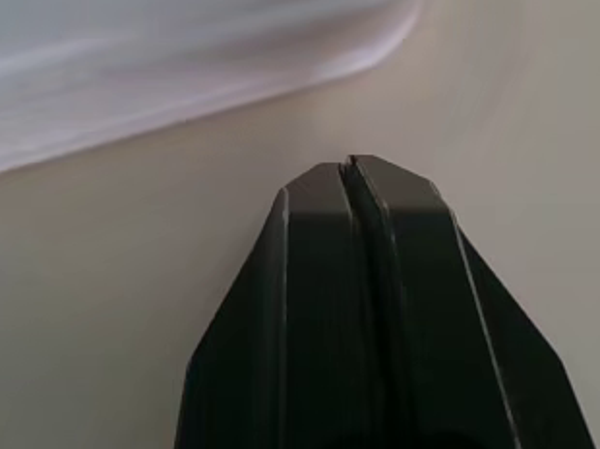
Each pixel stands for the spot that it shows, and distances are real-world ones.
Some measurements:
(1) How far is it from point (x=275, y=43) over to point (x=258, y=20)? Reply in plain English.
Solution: Point (x=275, y=43) and point (x=258, y=20) sit about 0.5 centimeters from each other.
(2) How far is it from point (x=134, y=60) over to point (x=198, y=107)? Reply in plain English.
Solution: Point (x=134, y=60) and point (x=198, y=107) sit about 1.7 centimeters from each other.
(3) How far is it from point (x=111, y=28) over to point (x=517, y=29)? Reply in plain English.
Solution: Point (x=111, y=28) and point (x=517, y=29) sit about 5.9 centimeters from each other.
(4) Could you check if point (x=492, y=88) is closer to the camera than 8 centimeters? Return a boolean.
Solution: false
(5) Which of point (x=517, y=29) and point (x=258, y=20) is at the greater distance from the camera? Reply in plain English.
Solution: Given point (x=517, y=29) and point (x=258, y=20), the farther one from the lens is point (x=517, y=29).
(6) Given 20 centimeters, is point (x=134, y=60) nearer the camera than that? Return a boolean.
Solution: true
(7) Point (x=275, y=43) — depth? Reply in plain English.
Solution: Along the camera's viewing axis, point (x=275, y=43) is 9.2 centimeters out.
